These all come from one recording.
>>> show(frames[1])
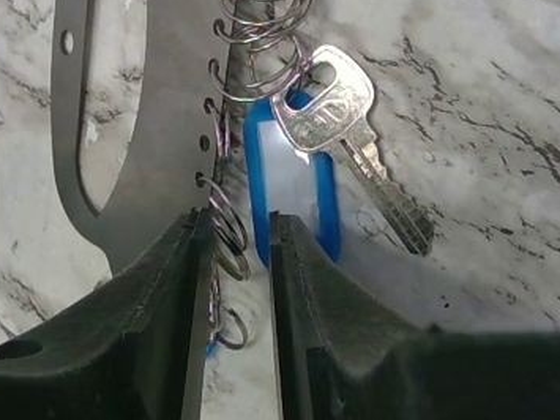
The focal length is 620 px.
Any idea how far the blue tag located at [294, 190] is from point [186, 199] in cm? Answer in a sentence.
A string stretched from the blue tag located at [294, 190] to point [186, 199] would measure 3.3cm.
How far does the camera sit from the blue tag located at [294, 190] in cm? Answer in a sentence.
Seen from the camera, the blue tag located at [294, 190] lies at a depth of 15.5cm.
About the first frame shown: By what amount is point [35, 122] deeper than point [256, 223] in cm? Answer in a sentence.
Measured from the camera, point [35, 122] sits behind point [256, 223] by 5.2cm.
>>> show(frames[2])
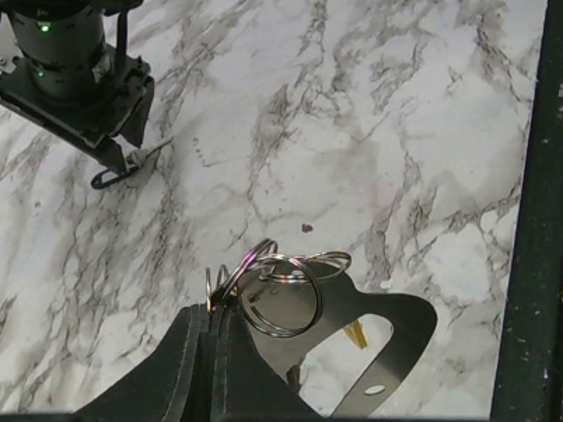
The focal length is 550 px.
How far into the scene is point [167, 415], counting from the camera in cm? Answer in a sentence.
The camera is separated from point [167, 415] by 7.6cm.
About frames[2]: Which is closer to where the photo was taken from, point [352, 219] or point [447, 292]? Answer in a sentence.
From the camera's viewpoint, the closer of point [352, 219] and point [447, 292] is point [447, 292].
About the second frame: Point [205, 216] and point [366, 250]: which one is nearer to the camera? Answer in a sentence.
In the comparison between point [205, 216] and point [366, 250], the closer to the camera is point [366, 250].
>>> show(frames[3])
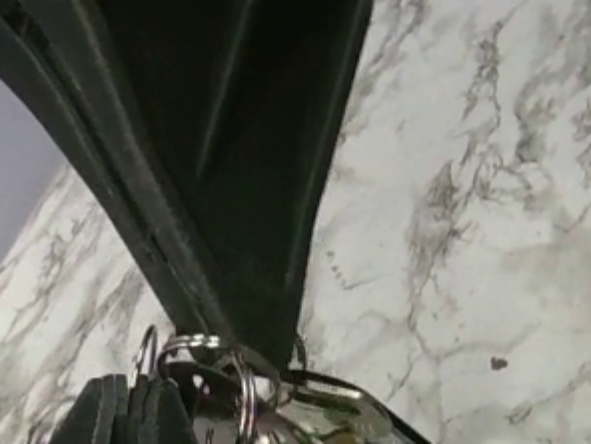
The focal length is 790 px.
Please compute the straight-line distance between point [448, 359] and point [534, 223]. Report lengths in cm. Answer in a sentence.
The segment joining point [448, 359] and point [534, 223] has a length of 9.8cm.
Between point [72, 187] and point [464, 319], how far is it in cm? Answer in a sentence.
The vector from point [464, 319] to point [72, 187] has a length of 52.1cm.
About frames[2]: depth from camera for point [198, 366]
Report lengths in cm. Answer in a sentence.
In camera coordinates, point [198, 366] has a depth of 10.5cm.
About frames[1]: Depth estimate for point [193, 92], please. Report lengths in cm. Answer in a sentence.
The camera is separated from point [193, 92] by 16.2cm.
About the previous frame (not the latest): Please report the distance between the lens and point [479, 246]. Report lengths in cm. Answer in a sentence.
The camera depth at point [479, 246] is 36.5cm.
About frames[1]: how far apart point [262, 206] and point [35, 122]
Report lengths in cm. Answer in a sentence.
The straight-line distance between point [262, 206] and point [35, 122] is 10.3cm.
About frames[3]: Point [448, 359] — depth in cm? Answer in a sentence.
Point [448, 359] sits 43.9cm from the camera.
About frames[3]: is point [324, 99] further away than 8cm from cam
yes
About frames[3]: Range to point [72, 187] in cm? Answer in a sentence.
From where the picture was taken, point [72, 187] is about 84.0cm away.
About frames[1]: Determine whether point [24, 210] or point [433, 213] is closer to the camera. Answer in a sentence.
Of point [24, 210] and point [433, 213], the camera is closer to point [433, 213].
